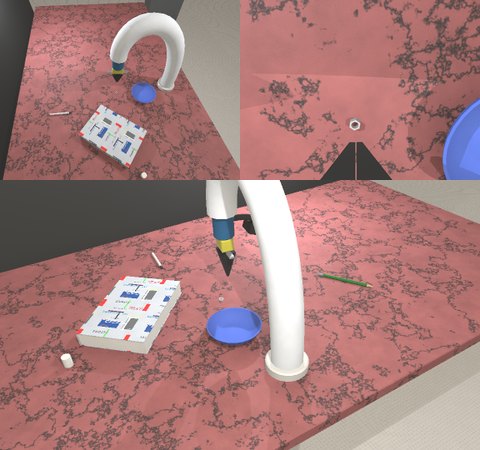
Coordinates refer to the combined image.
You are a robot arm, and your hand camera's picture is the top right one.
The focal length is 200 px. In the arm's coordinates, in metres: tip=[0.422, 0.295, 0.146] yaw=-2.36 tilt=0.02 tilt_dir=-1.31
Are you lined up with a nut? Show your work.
Nut: at (355, 127)
Going straight down, the gripper lands at: (355, 102)
Error right in the picture ≈ 0.000 m
Error up in the picture ≈ -0.024 m
Picture right, in the arm's axes = (cos(yaw), sin(yaw)) = (cos(-2.36), sin(-2.36)) = (-0.710, -0.704)
Picture up, in the arm's axes = (-sin(yaw), cos(yaw)) = (0.704, -0.710)
Move = error right * picture right + error up * picture up = 0.000 * (-0.710, -0.704) + (-0.024) * (0.704, -0.710) = (-0.017, 0.017) m
Target = tip + move = (0.422, 0.295) + (-0.017, 0.017) = (0.405, 0.312) m
Distance to move = sqrt((-0.017)^2 + 0.017^2) = 0.024 m
Lined up (within 0.02 m)? 0.024 >= 0.02, so no
